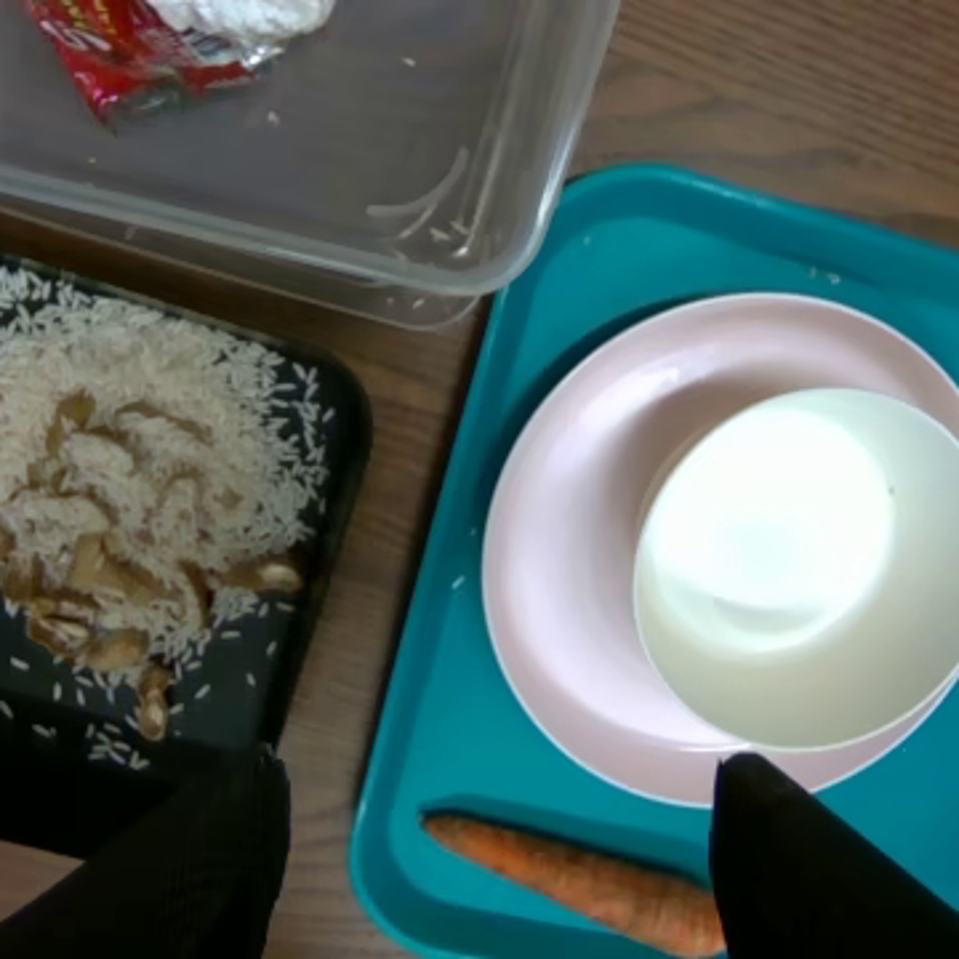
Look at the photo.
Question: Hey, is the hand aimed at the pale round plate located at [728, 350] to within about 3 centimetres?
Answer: no

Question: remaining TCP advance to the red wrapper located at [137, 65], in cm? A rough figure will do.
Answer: Approx. 19 centimetres.

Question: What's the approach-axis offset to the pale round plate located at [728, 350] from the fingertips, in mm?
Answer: About 214 millimetres along the axis.

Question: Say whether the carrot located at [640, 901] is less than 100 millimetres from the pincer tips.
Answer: no

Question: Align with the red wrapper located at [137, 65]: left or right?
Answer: Left, no doubt.

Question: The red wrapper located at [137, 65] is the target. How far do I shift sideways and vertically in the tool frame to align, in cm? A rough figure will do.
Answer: It's 10 centimetres to the left and 7 centimetres up.

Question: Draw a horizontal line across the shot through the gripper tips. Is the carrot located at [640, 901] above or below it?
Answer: The carrot located at [640, 901] appears below the gripper tips in the shot.

